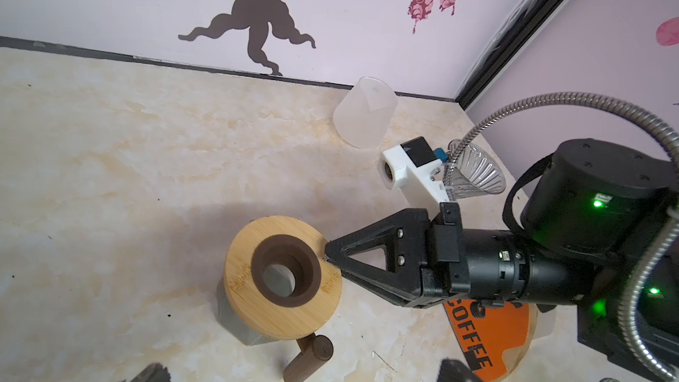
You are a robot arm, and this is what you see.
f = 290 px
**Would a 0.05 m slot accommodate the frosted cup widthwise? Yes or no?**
no

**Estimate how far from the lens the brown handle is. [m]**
0.233

